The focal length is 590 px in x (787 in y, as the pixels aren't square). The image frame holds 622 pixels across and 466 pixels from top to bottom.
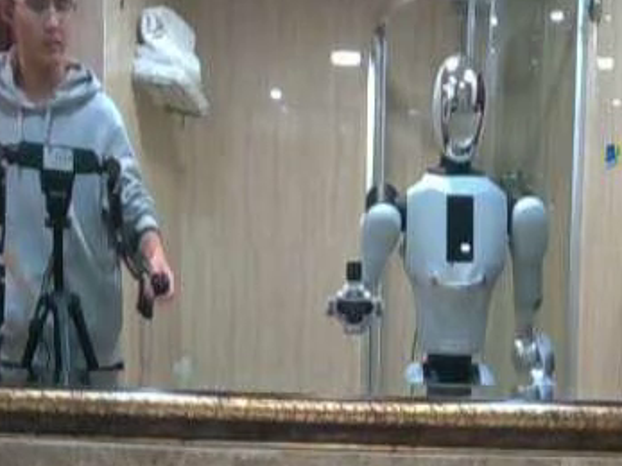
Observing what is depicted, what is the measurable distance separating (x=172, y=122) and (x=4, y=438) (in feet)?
5.460

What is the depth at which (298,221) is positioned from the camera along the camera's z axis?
2378mm

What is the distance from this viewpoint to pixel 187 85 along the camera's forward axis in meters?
2.162

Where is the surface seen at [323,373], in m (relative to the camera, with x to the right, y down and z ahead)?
(0.058, 0.414, 2.273)

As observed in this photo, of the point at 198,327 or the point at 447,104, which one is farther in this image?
the point at 198,327

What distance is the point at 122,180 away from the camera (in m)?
1.509

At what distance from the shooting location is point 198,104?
7.472ft

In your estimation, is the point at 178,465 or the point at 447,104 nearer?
the point at 178,465

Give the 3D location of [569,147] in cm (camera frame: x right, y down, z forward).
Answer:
(89.3, -21.9, 198.2)

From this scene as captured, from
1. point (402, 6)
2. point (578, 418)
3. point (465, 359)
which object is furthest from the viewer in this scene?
point (402, 6)

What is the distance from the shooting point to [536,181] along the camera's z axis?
2269 millimetres

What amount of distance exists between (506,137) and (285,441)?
1838 mm

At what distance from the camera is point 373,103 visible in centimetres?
239.7

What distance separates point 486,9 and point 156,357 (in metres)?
1.588

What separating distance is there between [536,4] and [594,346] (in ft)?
3.174

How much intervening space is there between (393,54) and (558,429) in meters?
1.804

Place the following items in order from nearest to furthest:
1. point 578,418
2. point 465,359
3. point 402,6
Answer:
point 578,418
point 465,359
point 402,6

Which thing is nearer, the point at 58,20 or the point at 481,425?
the point at 481,425

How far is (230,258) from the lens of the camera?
2375 millimetres

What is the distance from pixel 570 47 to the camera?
2.017 m

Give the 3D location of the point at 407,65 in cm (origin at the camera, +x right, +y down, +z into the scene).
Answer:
(40.1, -50.2, 239.7)

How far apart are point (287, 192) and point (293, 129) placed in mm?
197

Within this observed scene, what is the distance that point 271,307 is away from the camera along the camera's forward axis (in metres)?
2.343
